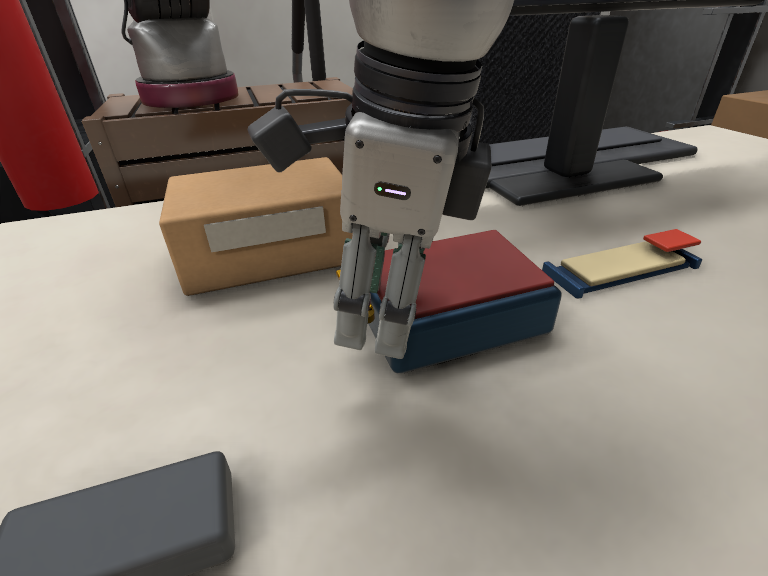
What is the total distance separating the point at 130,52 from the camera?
2.99 meters

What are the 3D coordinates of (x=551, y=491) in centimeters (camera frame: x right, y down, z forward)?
(10.6, 12.9, 27.1)

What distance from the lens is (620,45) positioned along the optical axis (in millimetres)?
594

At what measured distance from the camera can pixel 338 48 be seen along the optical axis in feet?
7.93

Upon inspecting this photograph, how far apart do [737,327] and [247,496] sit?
0.45 metres

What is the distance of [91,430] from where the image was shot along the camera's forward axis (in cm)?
31.9

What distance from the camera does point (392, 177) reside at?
0.701 ft

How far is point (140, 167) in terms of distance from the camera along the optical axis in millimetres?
773

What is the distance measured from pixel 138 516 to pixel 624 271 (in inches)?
18.59

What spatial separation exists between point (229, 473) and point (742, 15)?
3.62 meters

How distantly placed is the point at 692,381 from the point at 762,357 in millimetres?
79

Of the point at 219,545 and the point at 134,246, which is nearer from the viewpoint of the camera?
the point at 219,545

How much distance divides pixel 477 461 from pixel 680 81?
3351 mm

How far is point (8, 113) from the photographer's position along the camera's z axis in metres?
1.05

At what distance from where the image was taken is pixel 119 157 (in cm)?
75.4

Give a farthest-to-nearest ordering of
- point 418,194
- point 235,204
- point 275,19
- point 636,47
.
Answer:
point 636,47
point 275,19
point 235,204
point 418,194

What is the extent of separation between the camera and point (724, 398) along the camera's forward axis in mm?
329

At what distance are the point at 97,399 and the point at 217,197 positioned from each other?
0.736 ft

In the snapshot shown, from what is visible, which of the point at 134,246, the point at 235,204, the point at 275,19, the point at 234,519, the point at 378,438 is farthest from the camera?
the point at 275,19

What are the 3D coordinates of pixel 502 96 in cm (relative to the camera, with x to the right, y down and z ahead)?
(44.2, -71.5, 159.7)

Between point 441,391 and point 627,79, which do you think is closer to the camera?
point 441,391

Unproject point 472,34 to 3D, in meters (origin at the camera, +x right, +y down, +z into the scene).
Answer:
(0.037, -0.106, 0.179)

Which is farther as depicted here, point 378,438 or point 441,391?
point 441,391
